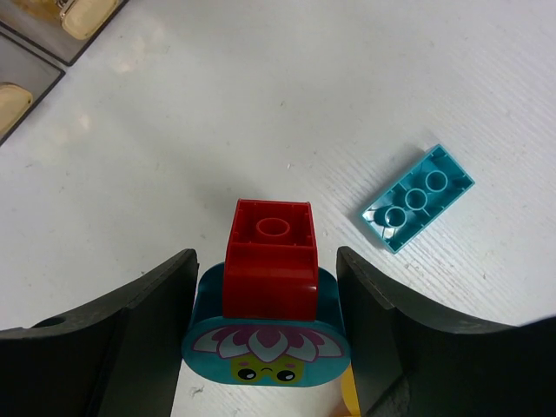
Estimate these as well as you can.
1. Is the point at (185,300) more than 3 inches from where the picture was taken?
yes
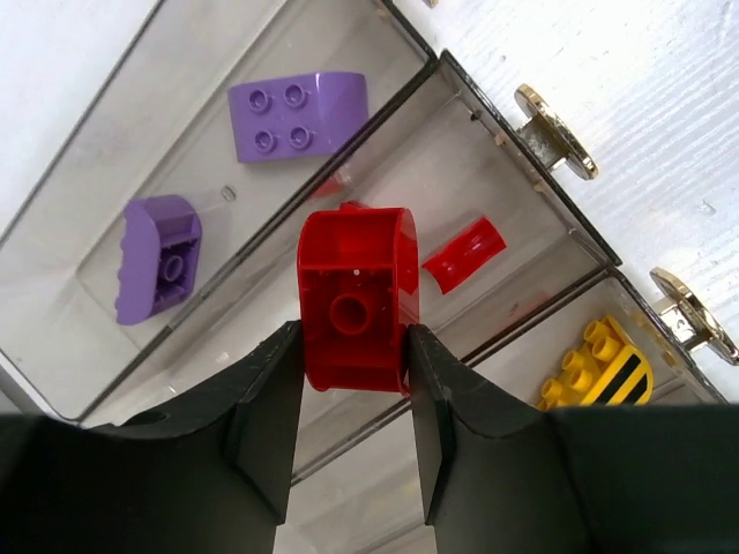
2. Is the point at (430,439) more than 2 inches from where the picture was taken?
yes
